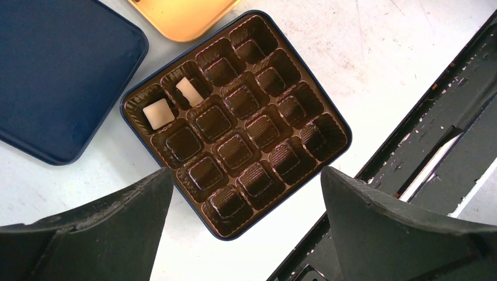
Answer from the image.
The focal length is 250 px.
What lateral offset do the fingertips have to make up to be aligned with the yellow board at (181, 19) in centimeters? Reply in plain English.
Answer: 8.0 centimetres to the left or so.
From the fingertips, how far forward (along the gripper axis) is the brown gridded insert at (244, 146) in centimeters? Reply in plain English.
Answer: Close to 10.8 centimetres.
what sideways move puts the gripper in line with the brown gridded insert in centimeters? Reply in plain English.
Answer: I'd say 0.5 centimetres to the left.
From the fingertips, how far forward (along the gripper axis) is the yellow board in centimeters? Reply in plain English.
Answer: About 23.0 centimetres, forward only.
